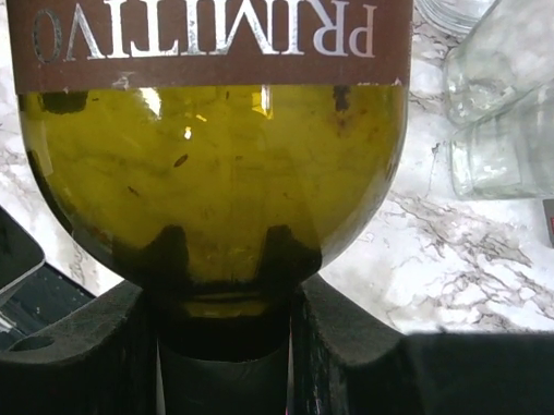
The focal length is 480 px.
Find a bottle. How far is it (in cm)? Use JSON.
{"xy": [213, 47], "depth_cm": 7.1}
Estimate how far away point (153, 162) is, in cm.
7.6
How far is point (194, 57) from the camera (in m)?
0.07
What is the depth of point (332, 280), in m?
0.37
